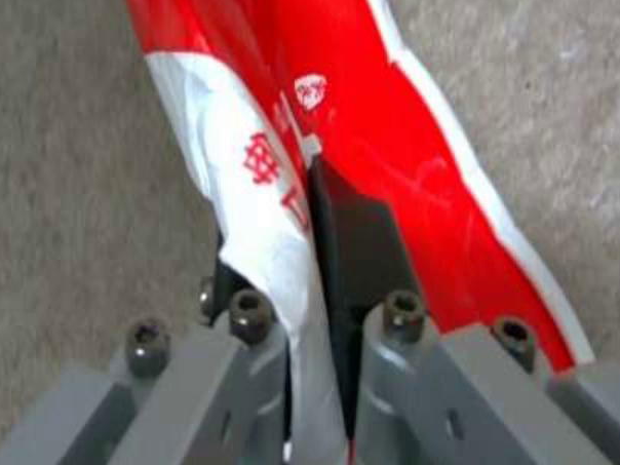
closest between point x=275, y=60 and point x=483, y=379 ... point x=483, y=379
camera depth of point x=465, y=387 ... 8 centimetres
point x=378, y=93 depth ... 16 centimetres
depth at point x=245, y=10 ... 14 centimetres
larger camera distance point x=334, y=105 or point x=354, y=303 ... point x=334, y=105
